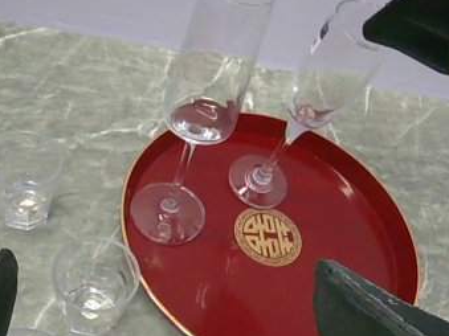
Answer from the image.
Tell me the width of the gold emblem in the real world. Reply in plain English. I'd estimate 0.070 m.
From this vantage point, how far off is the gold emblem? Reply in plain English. I'd estimate 0.522 m.
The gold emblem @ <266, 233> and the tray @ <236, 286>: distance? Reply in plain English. Straight line: 0.073 m.
